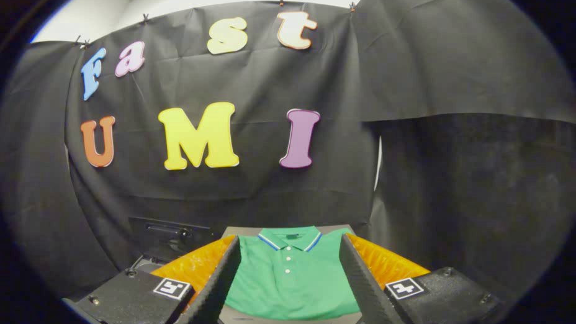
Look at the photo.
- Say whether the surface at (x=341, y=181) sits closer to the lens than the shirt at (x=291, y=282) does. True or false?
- False
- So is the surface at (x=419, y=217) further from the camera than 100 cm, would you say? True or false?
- False
